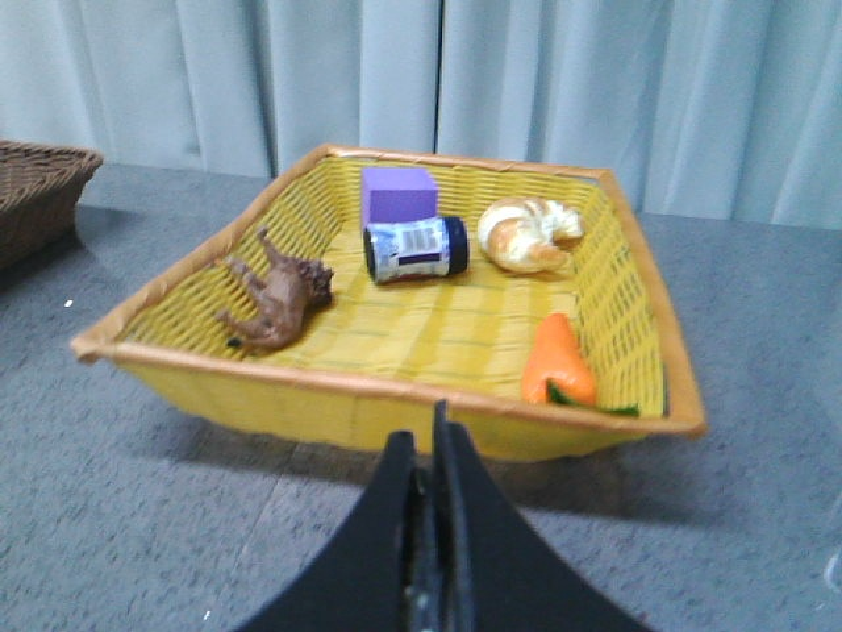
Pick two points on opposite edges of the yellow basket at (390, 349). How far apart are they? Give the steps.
Physical size ≈ 29.9 cm
Opposite edges: (152, 279), (678, 327)
Size in pixels = √((678 − 152)² + (327 − 279)²) = 528 px
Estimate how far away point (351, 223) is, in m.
0.613
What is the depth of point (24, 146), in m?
0.613
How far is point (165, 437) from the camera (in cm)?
36.1
